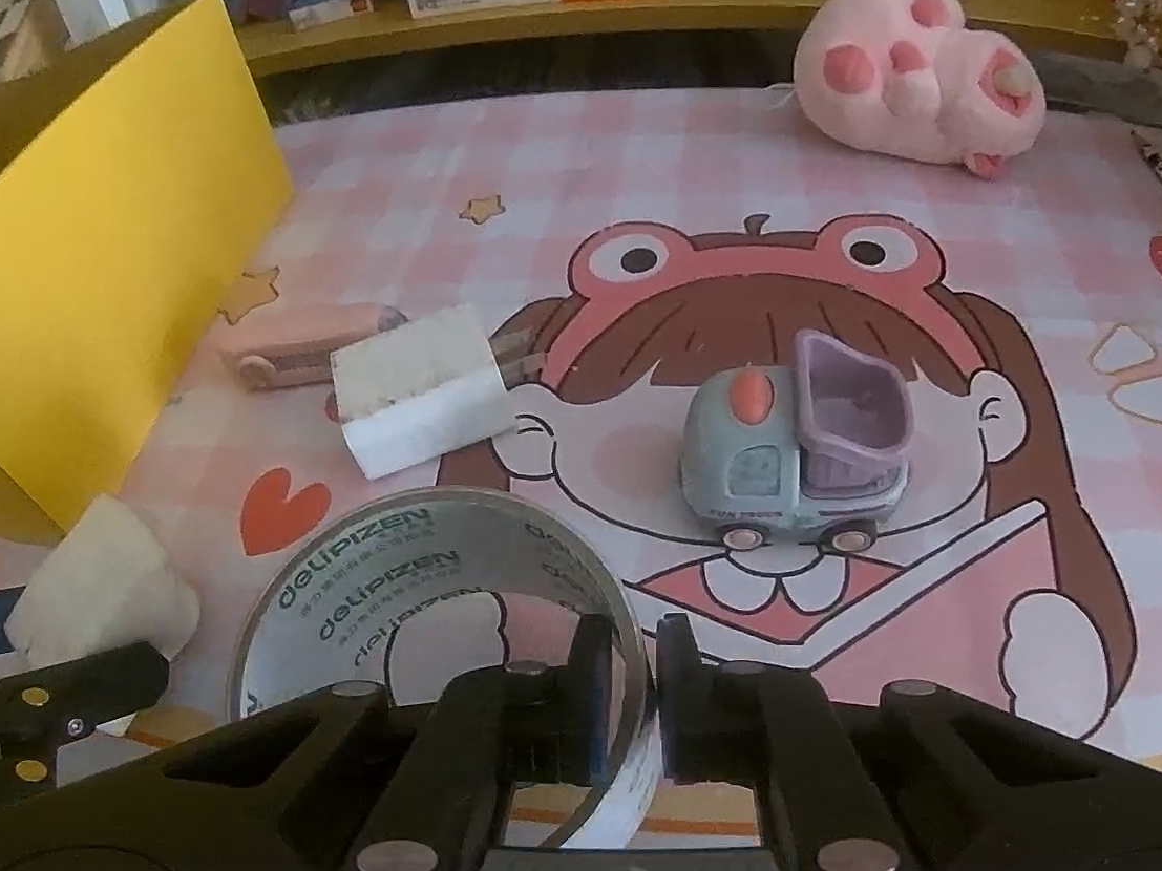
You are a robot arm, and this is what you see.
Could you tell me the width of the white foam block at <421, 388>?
4.9 cm

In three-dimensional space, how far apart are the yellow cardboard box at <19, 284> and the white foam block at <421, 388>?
14.3 cm

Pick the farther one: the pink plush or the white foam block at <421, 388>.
the pink plush

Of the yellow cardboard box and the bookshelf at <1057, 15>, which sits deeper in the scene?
the bookshelf

